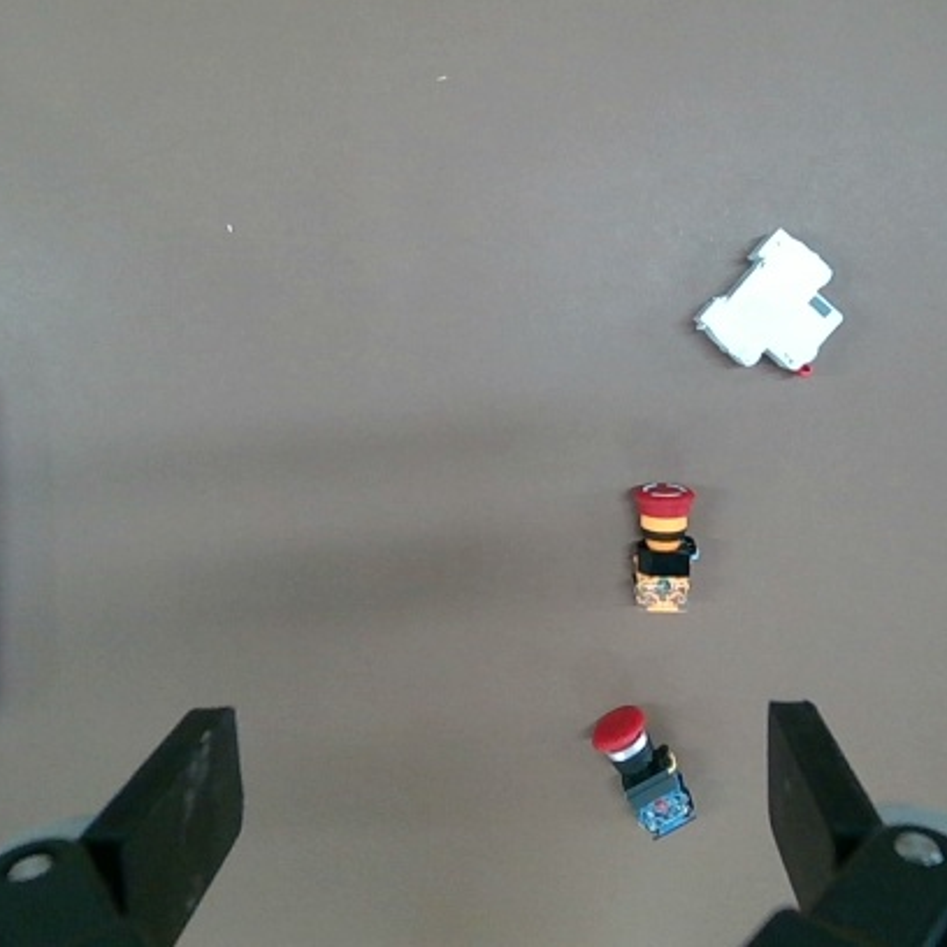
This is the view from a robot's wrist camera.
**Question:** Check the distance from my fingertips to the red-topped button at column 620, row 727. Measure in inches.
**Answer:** 18

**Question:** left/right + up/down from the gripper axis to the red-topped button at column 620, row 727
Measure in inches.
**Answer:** 2 to the right, 8 down

